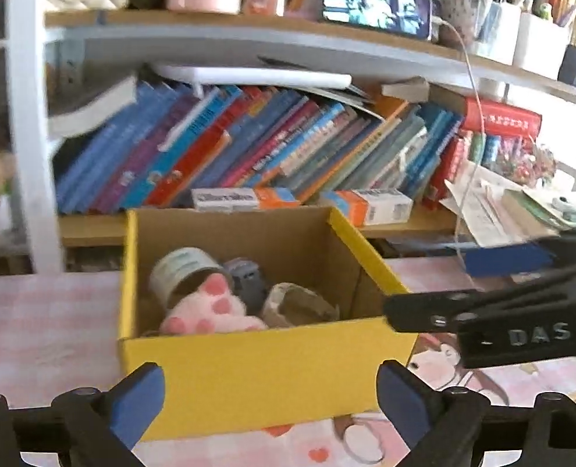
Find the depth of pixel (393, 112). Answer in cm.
around 63.7 cm
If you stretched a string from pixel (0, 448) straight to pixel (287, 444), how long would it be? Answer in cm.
around 31.6 cm
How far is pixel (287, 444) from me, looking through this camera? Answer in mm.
around 339 mm
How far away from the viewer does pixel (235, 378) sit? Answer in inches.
around 12.2 in
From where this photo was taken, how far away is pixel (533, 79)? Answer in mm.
around 603 mm
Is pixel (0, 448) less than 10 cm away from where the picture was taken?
yes
